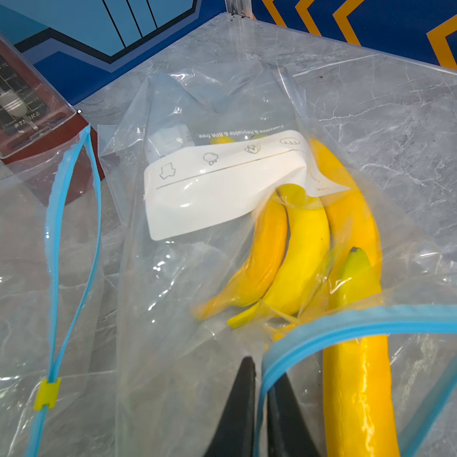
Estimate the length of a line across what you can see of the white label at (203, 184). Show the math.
True size ≈ 14.0 cm
Edge pixels: (145, 201), (312, 155)
Size in pixels = √((312 − 145)² + (201 − 155)²) = 173 px
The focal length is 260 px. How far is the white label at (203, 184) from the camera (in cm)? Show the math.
Distance from the camera = focal length × true size / size in pixels = 260 × 14.0 / 173 = 21.0 cm
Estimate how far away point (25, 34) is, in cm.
34.9
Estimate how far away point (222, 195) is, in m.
0.20
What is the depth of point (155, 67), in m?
0.43
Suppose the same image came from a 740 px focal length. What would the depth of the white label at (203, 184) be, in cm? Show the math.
Distance from the camera = focal length × true size / size in pixels = 740 × 14.0 / 173 = 59.9 cm
